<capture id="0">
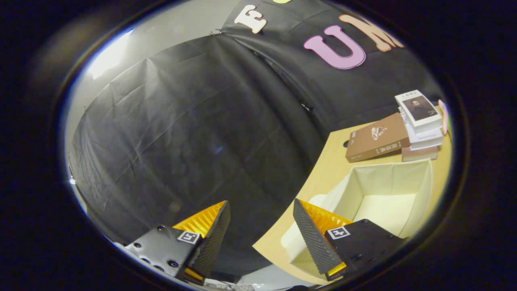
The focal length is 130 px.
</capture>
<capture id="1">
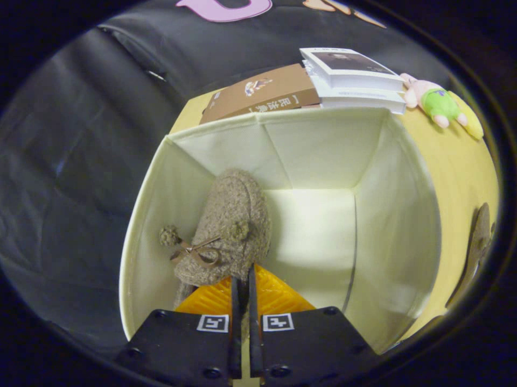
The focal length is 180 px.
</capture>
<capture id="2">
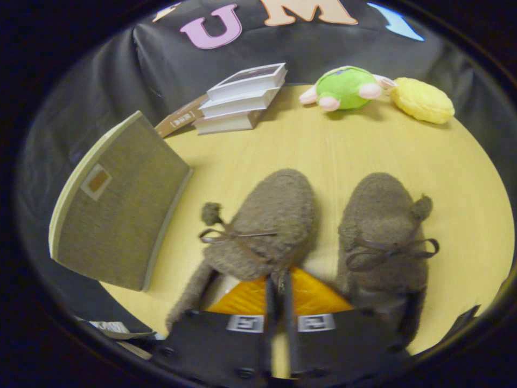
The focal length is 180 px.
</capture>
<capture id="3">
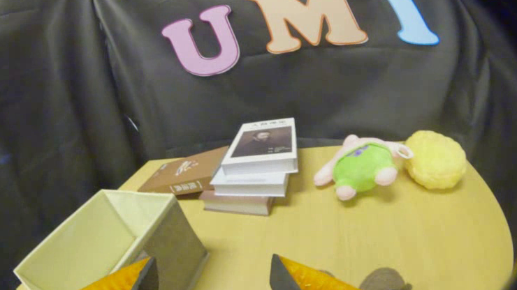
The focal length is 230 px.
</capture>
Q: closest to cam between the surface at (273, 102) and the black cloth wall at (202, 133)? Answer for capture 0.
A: The black cloth wall at (202, 133).
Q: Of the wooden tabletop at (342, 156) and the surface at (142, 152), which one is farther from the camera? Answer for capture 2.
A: The wooden tabletop at (342, 156).
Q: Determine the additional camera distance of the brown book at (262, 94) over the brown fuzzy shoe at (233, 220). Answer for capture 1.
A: Around 15.9 centimeters.
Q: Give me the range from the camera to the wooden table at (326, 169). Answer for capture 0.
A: Around 54.1 centimeters.
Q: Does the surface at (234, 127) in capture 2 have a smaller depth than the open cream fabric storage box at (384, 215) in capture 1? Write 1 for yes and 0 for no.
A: 0
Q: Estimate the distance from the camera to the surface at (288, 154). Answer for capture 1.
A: Around 16.3 centimeters.
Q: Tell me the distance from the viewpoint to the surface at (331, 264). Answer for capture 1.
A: Around 19.0 centimeters.
